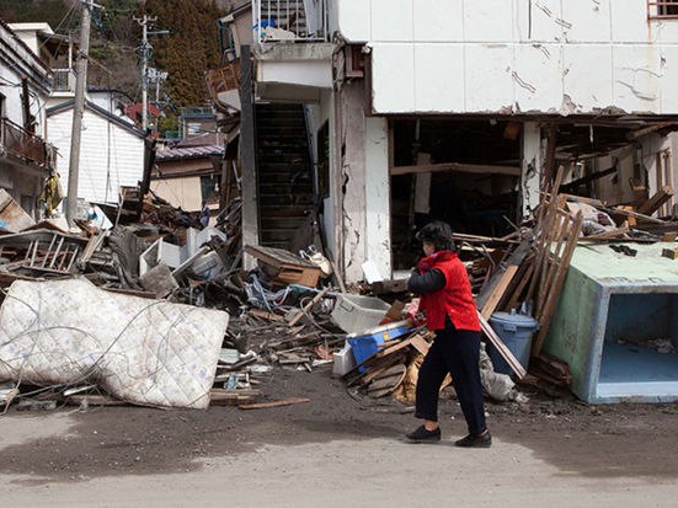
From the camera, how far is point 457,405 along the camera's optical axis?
23.1 ft

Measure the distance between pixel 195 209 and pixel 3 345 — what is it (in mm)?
31157

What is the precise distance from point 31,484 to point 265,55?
857 cm

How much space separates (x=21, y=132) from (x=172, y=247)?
14023mm

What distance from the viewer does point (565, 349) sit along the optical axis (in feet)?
24.1

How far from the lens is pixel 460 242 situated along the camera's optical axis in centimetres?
987

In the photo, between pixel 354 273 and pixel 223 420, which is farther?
pixel 354 273

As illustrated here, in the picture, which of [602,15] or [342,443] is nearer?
[342,443]

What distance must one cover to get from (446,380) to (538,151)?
18.7 feet

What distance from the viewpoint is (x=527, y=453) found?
18.6 ft

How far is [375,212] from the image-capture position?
11.2 m

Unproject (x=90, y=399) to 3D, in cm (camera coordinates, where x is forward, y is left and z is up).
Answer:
(682, 245, -143)

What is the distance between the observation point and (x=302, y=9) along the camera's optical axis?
15.7 metres

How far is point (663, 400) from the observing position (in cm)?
713

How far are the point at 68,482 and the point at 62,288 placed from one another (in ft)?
9.68

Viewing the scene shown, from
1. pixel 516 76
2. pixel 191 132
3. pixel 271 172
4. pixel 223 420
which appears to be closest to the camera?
pixel 223 420

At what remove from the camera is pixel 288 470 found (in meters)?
5.18

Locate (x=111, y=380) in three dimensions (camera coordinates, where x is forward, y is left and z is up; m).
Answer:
(6.88, 2.26, -1.26)

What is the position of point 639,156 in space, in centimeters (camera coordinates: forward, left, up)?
(1316, -566, 183)

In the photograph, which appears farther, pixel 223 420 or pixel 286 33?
pixel 286 33

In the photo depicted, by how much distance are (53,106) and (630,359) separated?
33.2m

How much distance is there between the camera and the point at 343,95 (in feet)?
36.8

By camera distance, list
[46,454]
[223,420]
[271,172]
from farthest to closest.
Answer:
[271,172] > [223,420] > [46,454]
